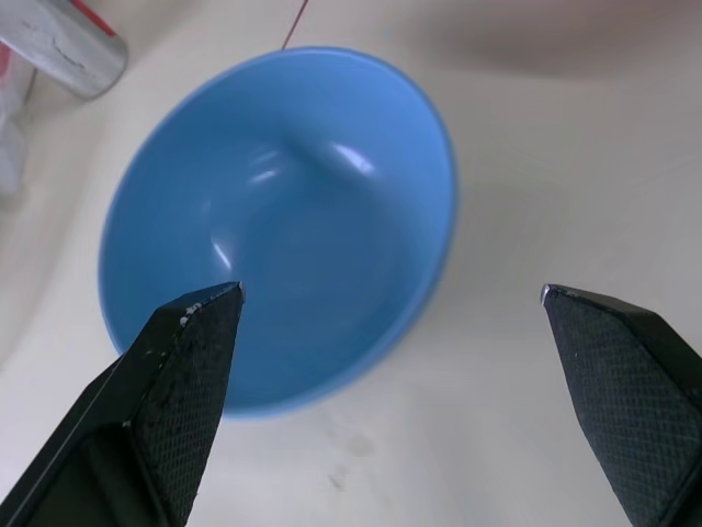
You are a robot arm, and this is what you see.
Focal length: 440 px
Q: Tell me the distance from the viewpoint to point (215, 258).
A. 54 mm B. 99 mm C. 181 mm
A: C
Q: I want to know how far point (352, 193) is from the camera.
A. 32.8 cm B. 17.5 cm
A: B
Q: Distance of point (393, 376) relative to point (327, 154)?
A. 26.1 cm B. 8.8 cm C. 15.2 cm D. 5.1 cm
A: B
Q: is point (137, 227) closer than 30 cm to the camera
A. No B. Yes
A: B
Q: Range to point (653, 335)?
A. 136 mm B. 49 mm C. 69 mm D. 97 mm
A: C
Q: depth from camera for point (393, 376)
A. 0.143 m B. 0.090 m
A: A
